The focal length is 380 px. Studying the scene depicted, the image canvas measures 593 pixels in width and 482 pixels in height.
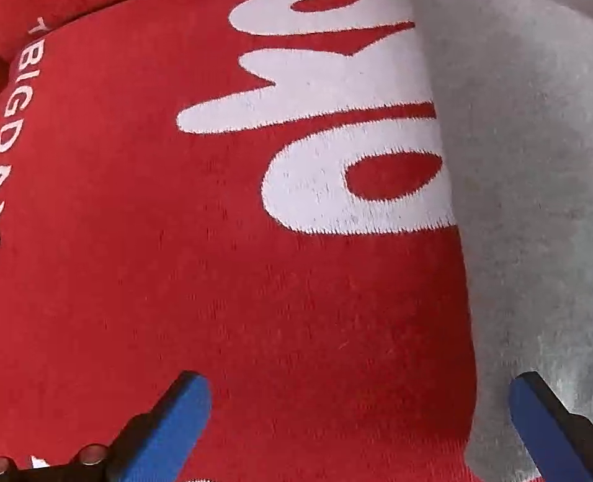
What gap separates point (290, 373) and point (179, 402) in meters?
0.062

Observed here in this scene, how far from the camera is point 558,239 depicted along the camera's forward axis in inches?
4.63

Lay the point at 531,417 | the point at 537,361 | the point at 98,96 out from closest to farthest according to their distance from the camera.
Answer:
1. the point at 531,417
2. the point at 537,361
3. the point at 98,96

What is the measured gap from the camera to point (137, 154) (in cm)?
19.5

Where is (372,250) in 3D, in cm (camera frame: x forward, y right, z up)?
(15.6, 3.1, -0.4)

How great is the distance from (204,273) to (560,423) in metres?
0.144

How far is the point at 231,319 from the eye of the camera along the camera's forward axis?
15.6 centimetres

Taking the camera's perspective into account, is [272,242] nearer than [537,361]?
No

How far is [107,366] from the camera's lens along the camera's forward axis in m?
0.160

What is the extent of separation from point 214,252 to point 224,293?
0.063ft

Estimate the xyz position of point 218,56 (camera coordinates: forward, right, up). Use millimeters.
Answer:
(210, -50, 110)

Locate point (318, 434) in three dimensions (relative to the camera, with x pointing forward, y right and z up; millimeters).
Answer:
(134, 7, -74)

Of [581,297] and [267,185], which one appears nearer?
[581,297]

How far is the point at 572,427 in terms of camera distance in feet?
0.208

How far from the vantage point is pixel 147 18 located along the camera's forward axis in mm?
235

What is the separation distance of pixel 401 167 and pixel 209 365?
0.120 meters

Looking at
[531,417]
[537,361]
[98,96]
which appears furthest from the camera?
[98,96]

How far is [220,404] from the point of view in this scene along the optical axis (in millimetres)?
144

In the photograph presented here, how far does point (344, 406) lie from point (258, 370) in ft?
0.120

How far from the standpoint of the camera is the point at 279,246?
164mm

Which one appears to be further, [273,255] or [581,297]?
[273,255]

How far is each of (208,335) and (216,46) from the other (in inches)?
6.63

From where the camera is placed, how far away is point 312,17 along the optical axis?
0.212 meters
